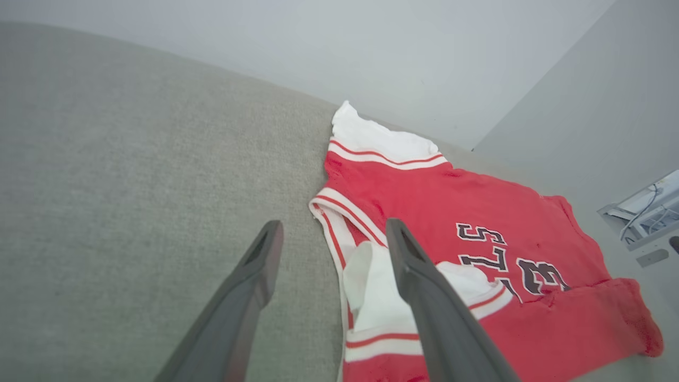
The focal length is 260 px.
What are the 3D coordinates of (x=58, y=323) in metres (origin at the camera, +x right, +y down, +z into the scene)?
(-0.138, 0.070, 0.117)

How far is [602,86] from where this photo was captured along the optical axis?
1.969ft

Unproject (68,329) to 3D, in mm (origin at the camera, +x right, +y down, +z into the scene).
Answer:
(-132, 73, 118)

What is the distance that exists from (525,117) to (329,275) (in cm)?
71.1

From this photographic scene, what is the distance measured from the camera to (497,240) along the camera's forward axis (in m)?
0.28

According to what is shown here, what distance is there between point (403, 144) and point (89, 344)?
317 mm

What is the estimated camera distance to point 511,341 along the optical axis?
7.84 inches

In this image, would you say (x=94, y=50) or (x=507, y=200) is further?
(x=507, y=200)

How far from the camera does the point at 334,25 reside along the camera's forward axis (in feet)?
1.50

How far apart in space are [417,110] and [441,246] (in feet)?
1.45

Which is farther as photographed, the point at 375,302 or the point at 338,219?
the point at 338,219

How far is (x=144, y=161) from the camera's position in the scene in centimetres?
19.0

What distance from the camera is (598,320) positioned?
0.27 metres

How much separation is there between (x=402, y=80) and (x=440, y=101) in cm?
11.6

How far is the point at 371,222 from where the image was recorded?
219 mm

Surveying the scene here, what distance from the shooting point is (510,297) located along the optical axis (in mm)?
209

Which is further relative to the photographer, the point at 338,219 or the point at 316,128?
the point at 316,128
